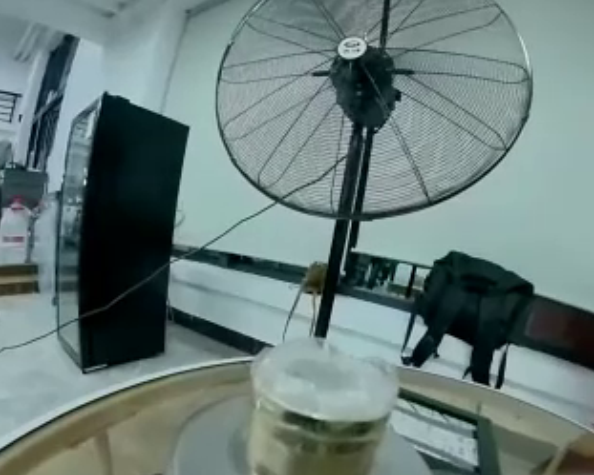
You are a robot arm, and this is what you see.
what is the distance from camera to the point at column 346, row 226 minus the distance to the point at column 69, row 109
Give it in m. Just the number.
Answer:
-2.487
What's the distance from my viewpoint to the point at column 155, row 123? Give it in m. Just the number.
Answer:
1.133
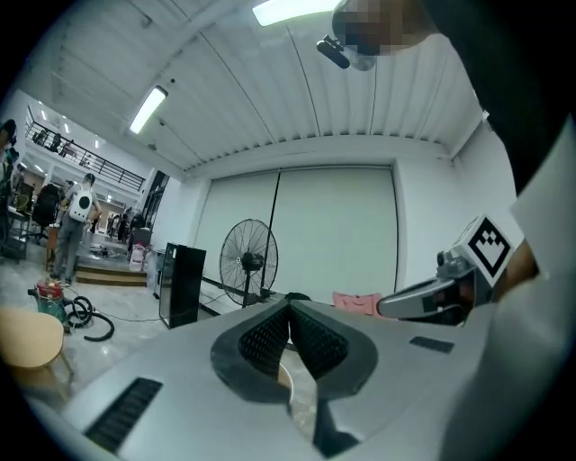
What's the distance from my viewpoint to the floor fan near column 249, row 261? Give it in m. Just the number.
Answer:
1.201
